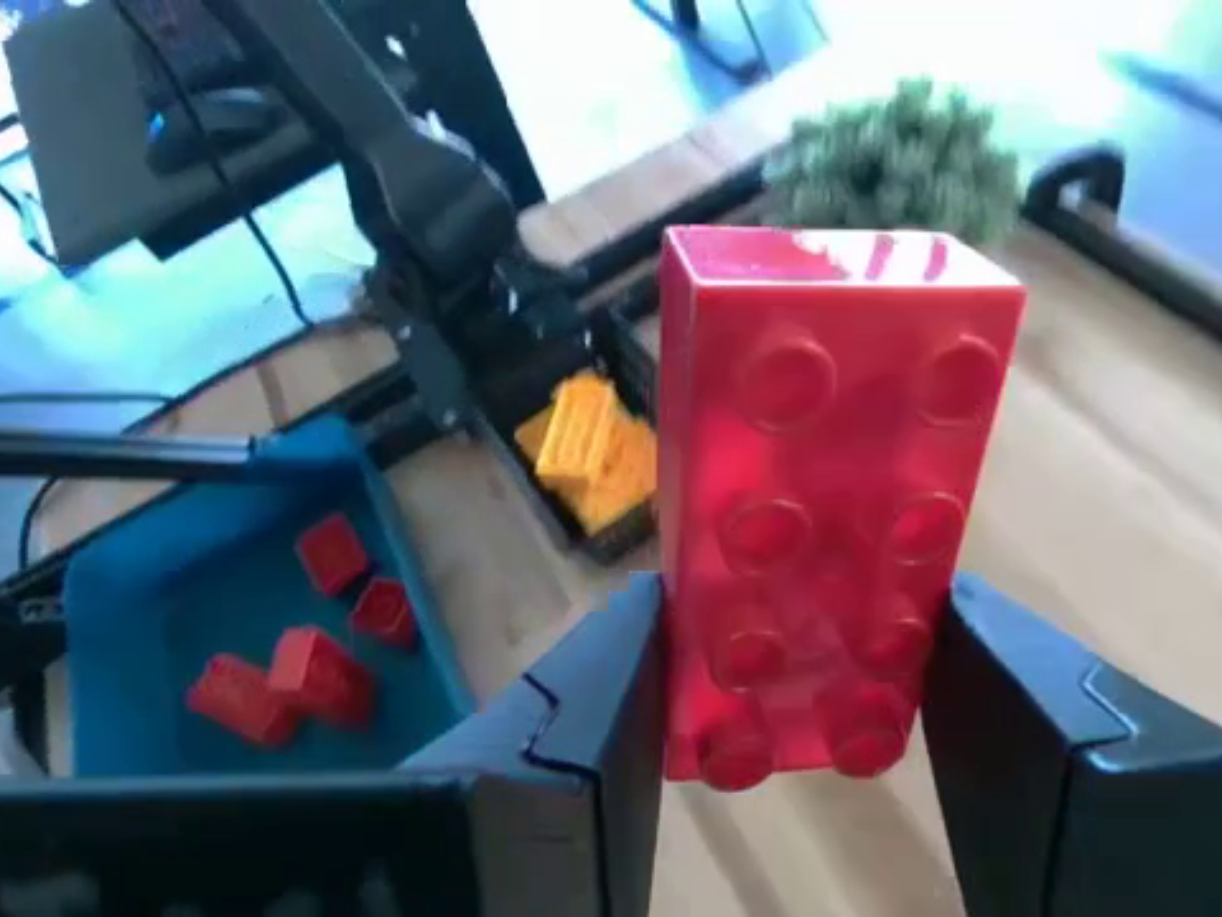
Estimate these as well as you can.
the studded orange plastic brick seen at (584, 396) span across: 0.040 metres
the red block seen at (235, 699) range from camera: 0.461 metres
